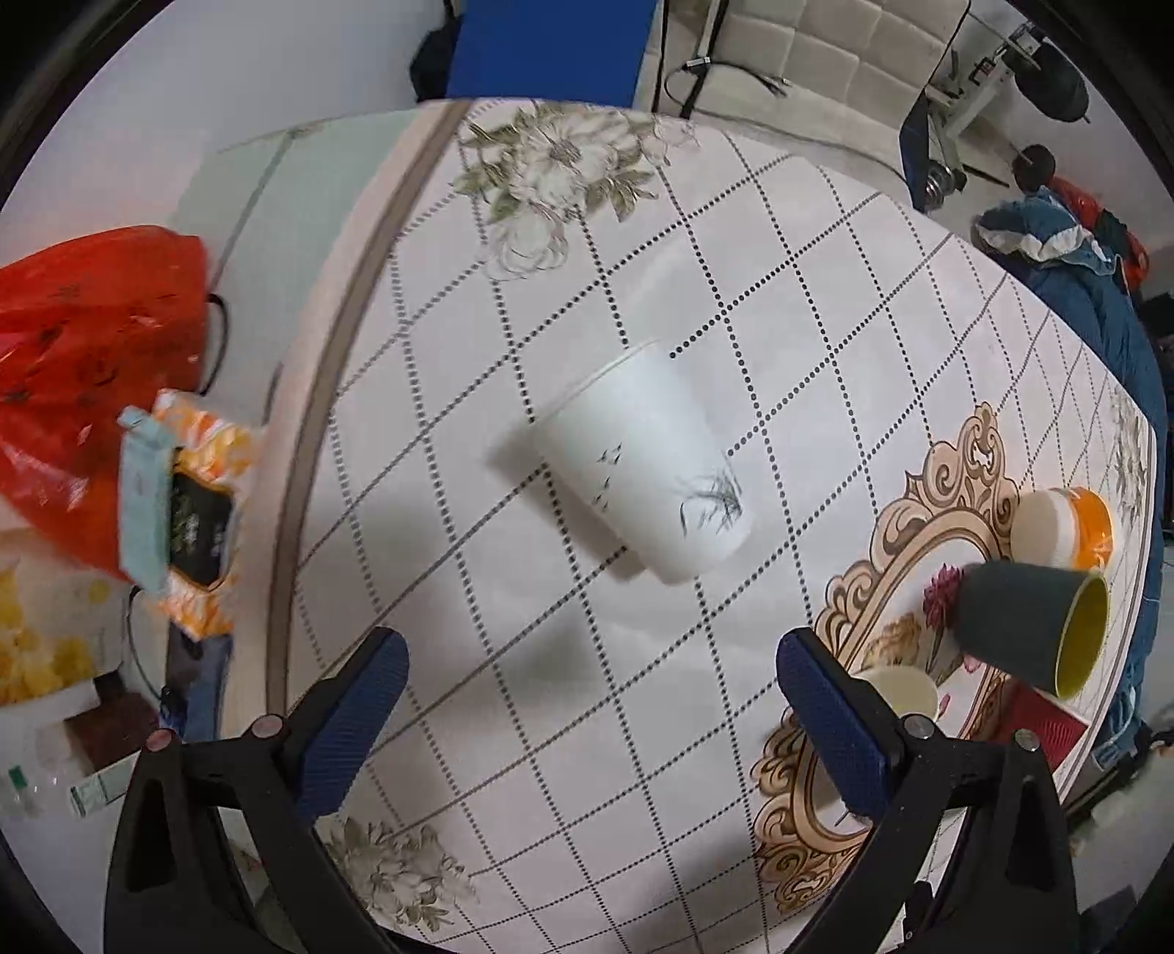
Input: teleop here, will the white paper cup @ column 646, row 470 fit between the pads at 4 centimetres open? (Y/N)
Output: N.
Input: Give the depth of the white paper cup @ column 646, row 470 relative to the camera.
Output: About 15.7 centimetres.
